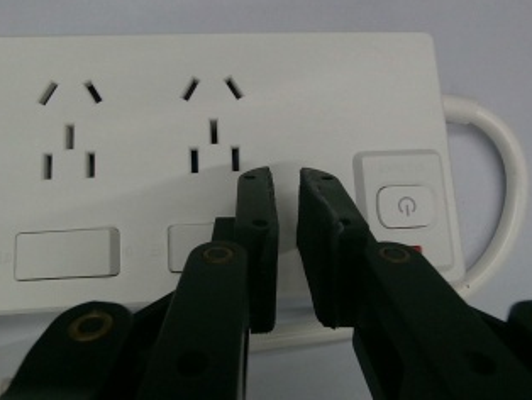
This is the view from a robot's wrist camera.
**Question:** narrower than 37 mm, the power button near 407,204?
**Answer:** yes

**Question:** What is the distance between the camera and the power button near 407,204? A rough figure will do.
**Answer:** 4 in or so.

